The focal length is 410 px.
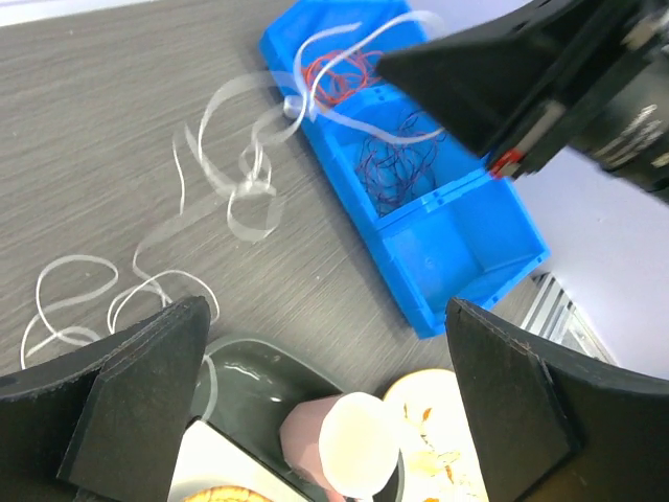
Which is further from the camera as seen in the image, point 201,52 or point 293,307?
point 201,52

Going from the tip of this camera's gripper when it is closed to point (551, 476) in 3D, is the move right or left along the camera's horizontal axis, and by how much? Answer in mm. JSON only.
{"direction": "right", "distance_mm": 45}

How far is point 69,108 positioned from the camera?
1.397 feet

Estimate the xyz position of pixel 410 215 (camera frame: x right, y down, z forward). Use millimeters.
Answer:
(92, -46, 504)

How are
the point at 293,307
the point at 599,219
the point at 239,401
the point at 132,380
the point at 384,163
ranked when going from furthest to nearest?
the point at 599,219, the point at 384,163, the point at 293,307, the point at 239,401, the point at 132,380

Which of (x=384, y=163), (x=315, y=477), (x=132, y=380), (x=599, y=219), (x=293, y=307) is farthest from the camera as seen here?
(x=599, y=219)

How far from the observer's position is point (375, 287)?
56.2 cm

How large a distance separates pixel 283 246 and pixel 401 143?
0.289 m

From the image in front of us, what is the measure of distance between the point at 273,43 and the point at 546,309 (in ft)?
2.099

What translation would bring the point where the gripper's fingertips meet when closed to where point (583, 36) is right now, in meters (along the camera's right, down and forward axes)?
(0.106, -0.108, 0.019)

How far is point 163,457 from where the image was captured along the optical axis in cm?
10.9

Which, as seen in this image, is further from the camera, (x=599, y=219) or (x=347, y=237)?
(x=599, y=219)

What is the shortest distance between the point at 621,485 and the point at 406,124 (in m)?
0.645

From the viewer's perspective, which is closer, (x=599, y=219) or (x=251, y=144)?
(x=251, y=144)

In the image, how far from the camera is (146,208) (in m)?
0.434

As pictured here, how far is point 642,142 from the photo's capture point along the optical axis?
18.4 cm

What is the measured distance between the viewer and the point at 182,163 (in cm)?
47.3

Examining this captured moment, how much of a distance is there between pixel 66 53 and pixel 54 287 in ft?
0.859

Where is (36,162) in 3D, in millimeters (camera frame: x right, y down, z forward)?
(-290, -88, 393)

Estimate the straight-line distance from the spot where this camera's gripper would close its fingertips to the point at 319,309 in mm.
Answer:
359

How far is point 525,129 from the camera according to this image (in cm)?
19.8

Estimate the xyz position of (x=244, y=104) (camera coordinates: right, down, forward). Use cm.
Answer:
(-12.2, -19.9, 54.5)

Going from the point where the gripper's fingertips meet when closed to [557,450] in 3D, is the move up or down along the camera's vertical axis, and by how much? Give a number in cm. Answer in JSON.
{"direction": "down", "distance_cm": 1.9}

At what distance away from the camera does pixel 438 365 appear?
0.575 meters

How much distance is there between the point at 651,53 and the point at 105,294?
16.85 inches

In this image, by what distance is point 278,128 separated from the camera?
0.562m

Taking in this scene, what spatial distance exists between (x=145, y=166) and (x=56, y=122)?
9.2 centimetres
